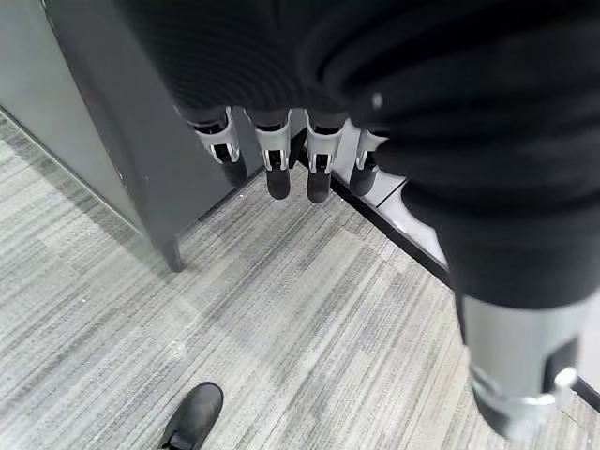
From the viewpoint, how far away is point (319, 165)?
0.533 ft

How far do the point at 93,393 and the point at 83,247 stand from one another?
0.273 meters

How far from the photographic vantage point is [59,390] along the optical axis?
19.61 inches

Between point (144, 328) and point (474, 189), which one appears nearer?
point (474, 189)

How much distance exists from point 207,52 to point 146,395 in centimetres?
61.7

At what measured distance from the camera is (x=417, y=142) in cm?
6.5

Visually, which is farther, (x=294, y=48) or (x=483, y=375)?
(x=483, y=375)

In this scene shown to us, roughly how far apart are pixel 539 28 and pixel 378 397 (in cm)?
69.4

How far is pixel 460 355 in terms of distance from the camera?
72.3 cm

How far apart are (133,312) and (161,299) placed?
5.3cm

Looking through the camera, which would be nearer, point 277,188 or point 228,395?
point 277,188

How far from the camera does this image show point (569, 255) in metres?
0.065

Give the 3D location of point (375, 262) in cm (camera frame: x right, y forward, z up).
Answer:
(17.7, 75.5, -5.3)

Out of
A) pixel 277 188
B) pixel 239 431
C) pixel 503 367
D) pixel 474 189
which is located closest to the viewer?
pixel 474 189

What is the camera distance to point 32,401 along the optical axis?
483 mm

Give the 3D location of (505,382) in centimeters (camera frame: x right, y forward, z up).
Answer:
(6.3, 9.3, -4.4)

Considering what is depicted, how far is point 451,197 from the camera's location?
0.068m

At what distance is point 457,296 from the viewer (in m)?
0.092

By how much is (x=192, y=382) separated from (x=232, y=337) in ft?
0.341

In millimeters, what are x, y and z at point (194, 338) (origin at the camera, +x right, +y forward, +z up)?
(-218, 574, -190)

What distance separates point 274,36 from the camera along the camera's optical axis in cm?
6.3

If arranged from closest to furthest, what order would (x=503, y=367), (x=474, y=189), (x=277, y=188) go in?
(x=474, y=189)
(x=503, y=367)
(x=277, y=188)
